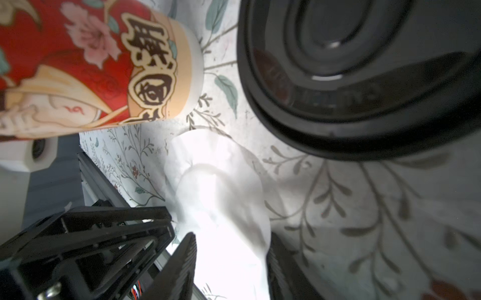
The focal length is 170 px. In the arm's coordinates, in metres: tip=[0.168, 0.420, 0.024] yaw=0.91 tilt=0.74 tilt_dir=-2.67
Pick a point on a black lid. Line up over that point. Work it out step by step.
Black lid: pixel (361, 74)
Going straight down, the gripper lands at: (246, 231)
Offset right in the image ≈ 0.049 m
Offset up in the image ≈ 0.076 m
Image right, in the arm's axes = (cos(yaw), sin(yaw)) = (cos(0.91), sin(0.91)) = (0.614, 0.790)
Image up, in the arm's axes = (-sin(yaw), cos(yaw)) = (-0.790, 0.614)
Move = offset right * image right + offset up * image up = 0.049 * (0.614, 0.790) + 0.076 * (-0.790, 0.614) = (-0.030, 0.085) m
Target = tip + move = (0.168, 0.420) + (-0.030, 0.085) = (0.138, 0.505) m
Length of the move = sqrt((-0.030)^2 + 0.085^2) = 0.090 m
Lined up to begin with (within 0.02 m)? 0.090 >= 0.02, so no
